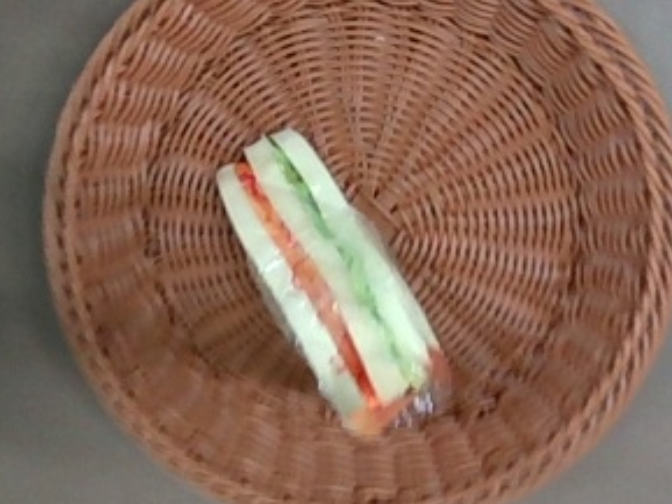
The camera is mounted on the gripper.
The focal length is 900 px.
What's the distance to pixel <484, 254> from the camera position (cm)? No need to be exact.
Approximately 46 cm.

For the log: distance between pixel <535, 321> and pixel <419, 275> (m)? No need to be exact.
Roughly 0.06 m.

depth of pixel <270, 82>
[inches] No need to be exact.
Its depth is about 18 in.

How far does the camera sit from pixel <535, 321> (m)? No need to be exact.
0.46 m or so.

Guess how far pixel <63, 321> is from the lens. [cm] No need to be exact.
It's roughly 43 cm from the lens.

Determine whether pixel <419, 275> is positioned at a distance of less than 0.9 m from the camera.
Yes

